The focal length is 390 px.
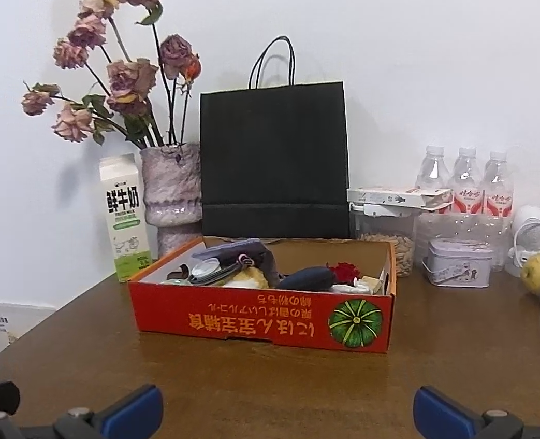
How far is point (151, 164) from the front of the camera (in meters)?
0.67

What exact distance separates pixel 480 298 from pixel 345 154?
307mm

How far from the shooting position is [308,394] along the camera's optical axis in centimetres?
33.3

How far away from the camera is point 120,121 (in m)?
0.71

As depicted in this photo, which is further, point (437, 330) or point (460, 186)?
point (460, 186)

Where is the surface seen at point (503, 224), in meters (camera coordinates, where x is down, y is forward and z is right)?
(-0.009, 0.610, 0.421)

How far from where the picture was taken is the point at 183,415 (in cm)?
31.0

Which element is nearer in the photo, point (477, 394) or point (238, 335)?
point (477, 394)

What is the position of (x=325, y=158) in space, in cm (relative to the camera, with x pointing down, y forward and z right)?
(-9.8, 60.7, 8.7)

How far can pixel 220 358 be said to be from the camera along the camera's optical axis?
405 millimetres

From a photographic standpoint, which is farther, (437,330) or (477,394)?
(437,330)

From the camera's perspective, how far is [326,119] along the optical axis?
59.3cm

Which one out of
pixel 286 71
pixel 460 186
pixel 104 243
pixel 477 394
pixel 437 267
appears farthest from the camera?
pixel 104 243

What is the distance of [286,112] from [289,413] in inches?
18.20

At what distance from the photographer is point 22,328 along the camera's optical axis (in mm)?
1023

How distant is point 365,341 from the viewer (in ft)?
1.29

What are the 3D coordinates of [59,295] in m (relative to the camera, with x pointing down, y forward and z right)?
(0.187, 0.960, -0.598)

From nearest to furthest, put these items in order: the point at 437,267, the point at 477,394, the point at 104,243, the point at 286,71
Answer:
the point at 477,394
the point at 437,267
the point at 286,71
the point at 104,243

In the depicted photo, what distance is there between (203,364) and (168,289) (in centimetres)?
10.3

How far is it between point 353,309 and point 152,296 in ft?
0.81

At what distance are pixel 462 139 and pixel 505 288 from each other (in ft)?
0.94

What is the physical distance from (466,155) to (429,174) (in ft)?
0.26

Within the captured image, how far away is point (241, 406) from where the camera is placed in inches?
12.65
